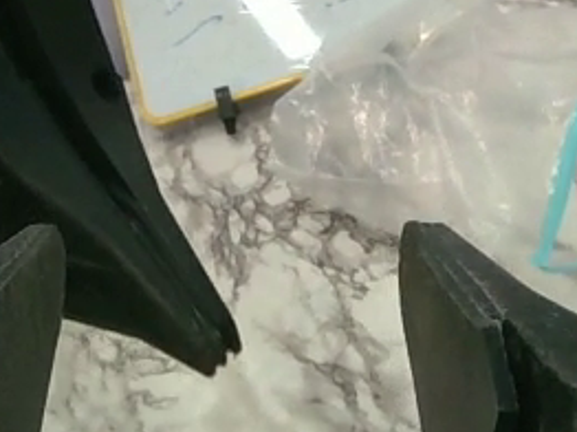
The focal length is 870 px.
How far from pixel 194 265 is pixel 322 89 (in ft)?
1.15

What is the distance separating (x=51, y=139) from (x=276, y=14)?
0.56 meters

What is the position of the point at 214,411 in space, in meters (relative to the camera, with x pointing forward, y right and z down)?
(0.538, -0.045, 0.117)

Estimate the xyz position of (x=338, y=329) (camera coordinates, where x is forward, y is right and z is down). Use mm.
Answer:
(558, 31, 70)

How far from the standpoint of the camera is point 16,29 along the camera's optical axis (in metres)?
0.23

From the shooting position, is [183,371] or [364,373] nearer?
[364,373]

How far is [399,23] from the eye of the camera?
599mm

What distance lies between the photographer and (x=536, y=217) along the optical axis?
1.537 ft

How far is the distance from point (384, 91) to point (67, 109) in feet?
1.13

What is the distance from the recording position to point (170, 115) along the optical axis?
75.1cm

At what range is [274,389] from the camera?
53.6 cm

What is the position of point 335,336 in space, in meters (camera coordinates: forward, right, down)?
(0.554, 0.029, 0.074)

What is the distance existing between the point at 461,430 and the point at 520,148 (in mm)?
399

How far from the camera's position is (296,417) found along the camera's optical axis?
0.52 metres

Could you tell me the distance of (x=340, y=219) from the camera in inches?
24.96

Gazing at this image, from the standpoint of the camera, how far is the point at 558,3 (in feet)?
2.52

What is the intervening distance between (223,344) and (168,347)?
0.052ft

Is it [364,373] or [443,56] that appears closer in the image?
[364,373]

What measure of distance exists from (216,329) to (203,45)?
1.863 feet

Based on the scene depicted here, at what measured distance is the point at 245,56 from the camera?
2.480 ft
